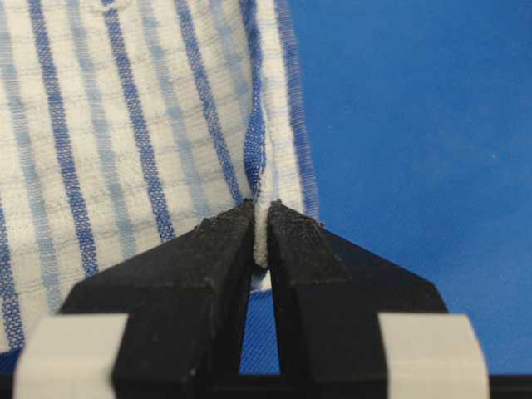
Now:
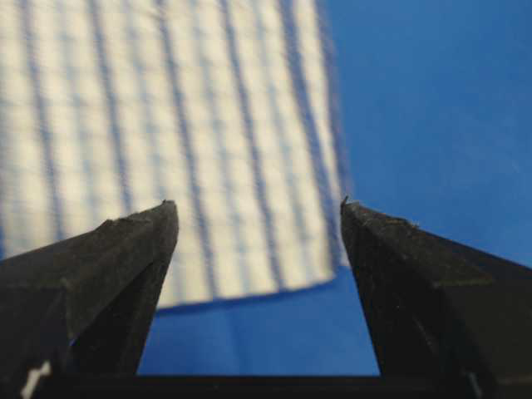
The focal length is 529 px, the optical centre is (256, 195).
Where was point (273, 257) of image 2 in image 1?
hidden
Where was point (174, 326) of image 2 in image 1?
hidden
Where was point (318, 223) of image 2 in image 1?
hidden
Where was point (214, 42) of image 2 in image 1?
[166, 32]
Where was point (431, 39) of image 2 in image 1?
[404, 24]
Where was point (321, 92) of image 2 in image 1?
[286, 83]
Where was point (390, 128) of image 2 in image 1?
[362, 120]
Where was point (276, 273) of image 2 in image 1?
hidden
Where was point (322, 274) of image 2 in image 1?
hidden
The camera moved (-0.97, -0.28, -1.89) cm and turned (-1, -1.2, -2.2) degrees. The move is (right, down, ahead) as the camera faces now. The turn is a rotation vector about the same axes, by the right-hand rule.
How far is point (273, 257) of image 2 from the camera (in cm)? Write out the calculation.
Match in image 1: hidden, so can't triangulate
Depth ≈ 20.5 cm
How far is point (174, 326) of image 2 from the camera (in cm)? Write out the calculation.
Match in image 1: hidden, so can't triangulate
Depth ≈ 19.6 cm
